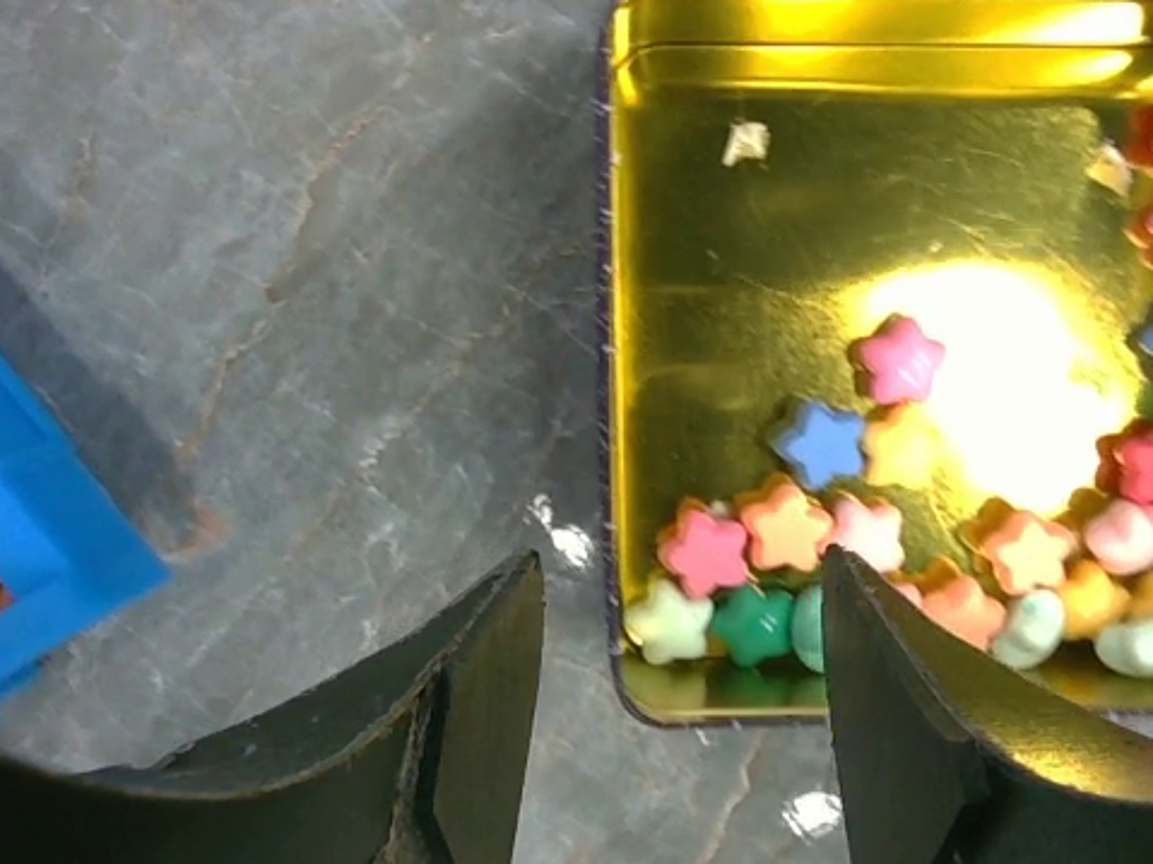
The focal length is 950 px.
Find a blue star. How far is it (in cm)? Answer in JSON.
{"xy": [817, 444], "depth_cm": 25.0}
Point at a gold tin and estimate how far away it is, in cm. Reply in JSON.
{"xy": [930, 184], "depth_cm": 25.6}
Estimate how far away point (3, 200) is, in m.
0.249
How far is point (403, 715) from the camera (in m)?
0.084
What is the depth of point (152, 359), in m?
0.257
